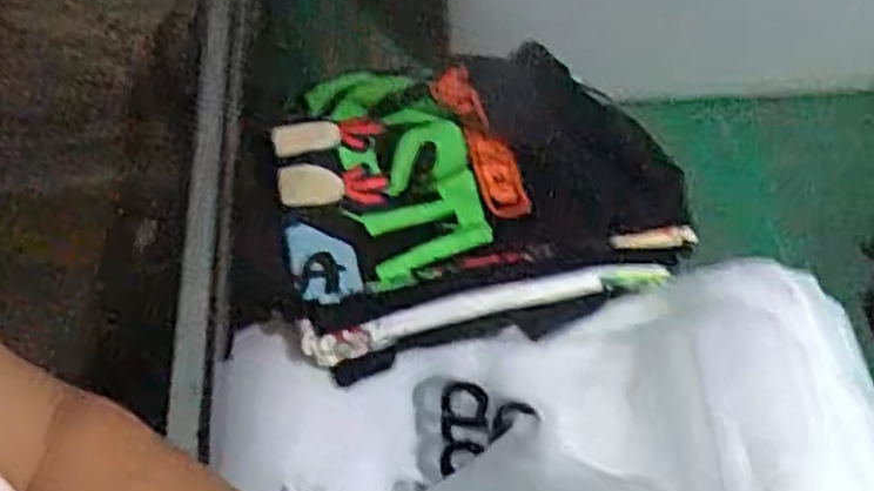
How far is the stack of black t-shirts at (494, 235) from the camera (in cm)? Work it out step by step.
Edge pixels: (234, 290), (683, 174)
True size ≈ 33.2 cm
Size in the image = √((683 - 234)² + (290 - 174)²) = 464 px
Focal length ≈ 910 px
Distance = focal length · true size / size in the image = 910 · 33.2 / 464 = 65.1 cm
